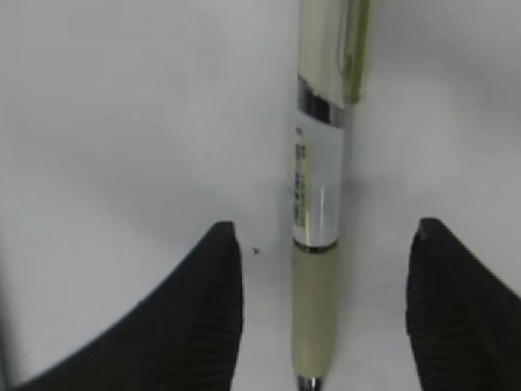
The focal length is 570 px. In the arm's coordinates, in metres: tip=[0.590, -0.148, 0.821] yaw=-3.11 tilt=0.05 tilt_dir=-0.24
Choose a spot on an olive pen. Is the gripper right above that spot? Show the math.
Olive pen: pixel (324, 163)
Where the gripper would land: (323, 197)
Error right in the image ~ 0.001 m
Error up in the image ~ 0.009 m
Image right, in the arm's axes = (cos(yaw), sin(yaw)) = (cos(-3.11), sin(-3.11)) = (-1.000, -0.032)
Image up, in the arm's axes = (-sin(yaw), cos(yaw)) = (0.032, -1.000)
Move = error right * image right + error up * image up = 0.001 * (-1.000, -0.032) + 0.009 * (0.032, -1.000) = (-0.001, -0.009) m
Target = tip + move = (0.590, -0.148) + (-0.001, -0.009) = (0.589, -0.157) m
Distance to move = sqrt((-0.001)**2 + (-0.009)**2) = 0.009 m
Lined up (within 0.02 m)? 0.009 < 0.02, so yes
